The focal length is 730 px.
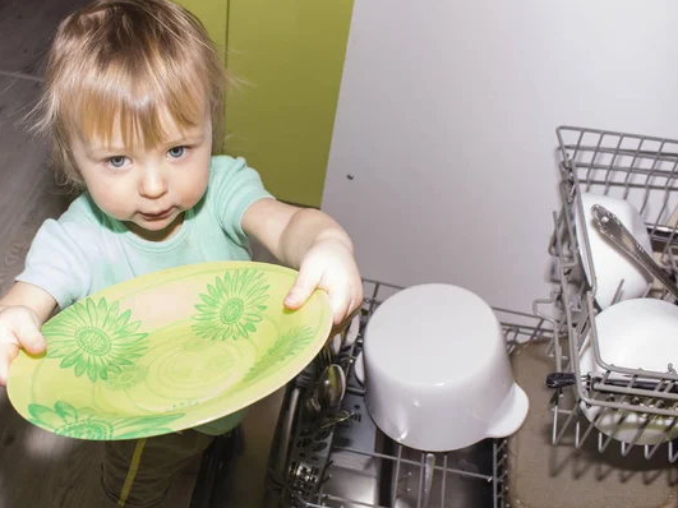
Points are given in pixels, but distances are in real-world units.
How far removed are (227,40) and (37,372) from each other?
1.99ft

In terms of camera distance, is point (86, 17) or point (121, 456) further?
point (121, 456)

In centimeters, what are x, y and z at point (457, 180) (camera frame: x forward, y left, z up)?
(109, -18, 11)

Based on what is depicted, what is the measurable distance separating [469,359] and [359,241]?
47 centimetres

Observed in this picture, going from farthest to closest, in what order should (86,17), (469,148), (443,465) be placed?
(469,148), (443,465), (86,17)

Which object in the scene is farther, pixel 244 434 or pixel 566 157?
pixel 244 434

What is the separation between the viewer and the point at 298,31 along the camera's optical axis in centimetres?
103

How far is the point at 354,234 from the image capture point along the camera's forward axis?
1.22m

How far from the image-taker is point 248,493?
87 centimetres

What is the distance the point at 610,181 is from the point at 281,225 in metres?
0.46

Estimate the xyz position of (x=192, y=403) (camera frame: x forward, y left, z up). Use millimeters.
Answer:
(654, 131, -134)

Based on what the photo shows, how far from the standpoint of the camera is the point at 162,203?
0.70m

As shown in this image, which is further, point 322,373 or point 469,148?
point 469,148

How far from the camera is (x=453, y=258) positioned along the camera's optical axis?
119cm

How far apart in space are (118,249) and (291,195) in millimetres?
501

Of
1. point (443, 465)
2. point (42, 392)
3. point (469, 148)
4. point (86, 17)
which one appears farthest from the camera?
point (469, 148)

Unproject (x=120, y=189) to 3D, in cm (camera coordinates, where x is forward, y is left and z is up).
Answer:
(69, 20, 6)

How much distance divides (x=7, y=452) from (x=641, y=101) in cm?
105

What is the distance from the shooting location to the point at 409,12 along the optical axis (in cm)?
94

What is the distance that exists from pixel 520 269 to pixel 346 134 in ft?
1.16

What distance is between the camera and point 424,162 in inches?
42.8

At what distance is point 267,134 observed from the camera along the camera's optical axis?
3.90ft

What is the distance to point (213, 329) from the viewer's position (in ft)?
2.36
